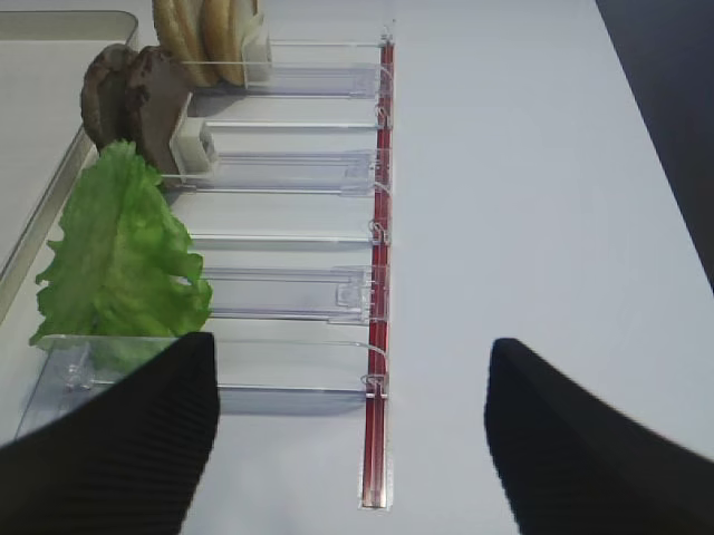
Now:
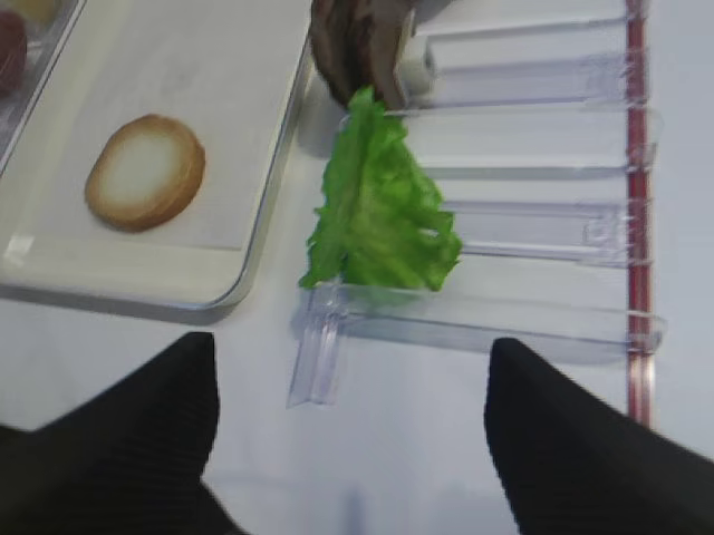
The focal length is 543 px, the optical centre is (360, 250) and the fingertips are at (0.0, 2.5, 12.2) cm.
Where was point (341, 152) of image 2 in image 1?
[89, 189]
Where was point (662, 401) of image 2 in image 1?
[393, 443]
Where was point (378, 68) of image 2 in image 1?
[150, 134]
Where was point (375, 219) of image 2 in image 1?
[127, 270]
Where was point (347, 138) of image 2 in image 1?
[97, 177]
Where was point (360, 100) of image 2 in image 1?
[117, 147]
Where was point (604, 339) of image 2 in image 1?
[347, 389]
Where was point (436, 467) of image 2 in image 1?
out of view
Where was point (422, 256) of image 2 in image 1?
[173, 308]
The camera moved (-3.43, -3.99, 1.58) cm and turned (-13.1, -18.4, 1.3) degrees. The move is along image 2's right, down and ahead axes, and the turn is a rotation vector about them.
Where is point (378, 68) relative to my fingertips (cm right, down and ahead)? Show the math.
Same point in image 1: (150, 134)
Lens distortion: small
Corrected for the turn = (150, 134) rotated by (13.1, 18.4, -1.3) degrees = (322, 11)
Parallax in y = 11 − 68 = -57 px
Pixels from centre = 11 − 250 = -239 px
Depth = (focal length × move down − pixels from centre × move ahead) ÷ parallax = (543 × (-3.99) − (-239) × 1.58) ÷ (-57) = (-2166.57 − (-377.62)) ÷ (-57) = -1788.95 ÷ (-57) = 31.4 cm
Right of the camera = (x − centre x) × depth ÷ focal length = (378 − 360) × 31.4 ÷ 543 = 1.0 cm
Down from the camera = (y − centre y) × depth ÷ focal length = (68 − 250) × 31.4 ÷ 543 = -10.5 cm
Offset = (right, down, depth) − fingertips = (1.0, -10.5, 31.4) − (0.0, 2.5, 12.2) = (1.0, -13.0, 19.2) cm
Between the fingers? no
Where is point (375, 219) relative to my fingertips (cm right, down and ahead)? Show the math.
Same point in image 1: (127, 270)
Lens distortion: small
Corrected for the turn = (127, 270) rotated by (13.1, 18.4, -1.3) degrees = (312, 150)
Parallax in y = 150 − 219 = -69 px
Pixels from centre = 150 − 250 = -100 px
Depth = (focal length × move down − pixels from centre × move ahead) ÷ parallax = (543 × (-3.99) − (-100) × 1.58) ÷ (-69) = (-2166.57 − (-158)) ÷ (-69) = -2008.57 ÷ (-69) = 29.1 cm
Right of the camera = (x − centre x) × depth ÷ focal length = (375 − 360) × 29.1 ÷ 543 = 0.8 cm
Down from the camera = (y − centre y) × depth ÷ focal length = (219 − 250) × 29.1 ÷ 543 = -1.7 cm
Offset = (right, down, depth) − fingertips = (0.8, -1.7, 29.1) − (0.0, 2.5, 12.2) = (0.8, -4.2, 16.9) cm
Between the fingers? no
